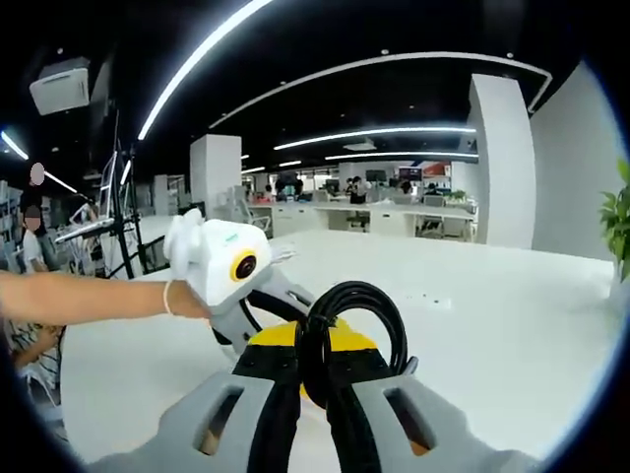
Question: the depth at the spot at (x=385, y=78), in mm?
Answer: 2337 millimeters

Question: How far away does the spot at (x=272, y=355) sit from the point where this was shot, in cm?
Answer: 8.0 centimeters

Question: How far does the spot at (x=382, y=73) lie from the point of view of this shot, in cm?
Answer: 222.6 centimeters

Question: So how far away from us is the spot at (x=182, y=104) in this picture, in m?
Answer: 2.699 meters

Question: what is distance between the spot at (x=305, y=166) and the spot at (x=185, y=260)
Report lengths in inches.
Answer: 206.1 inches

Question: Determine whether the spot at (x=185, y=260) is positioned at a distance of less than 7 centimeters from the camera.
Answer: no

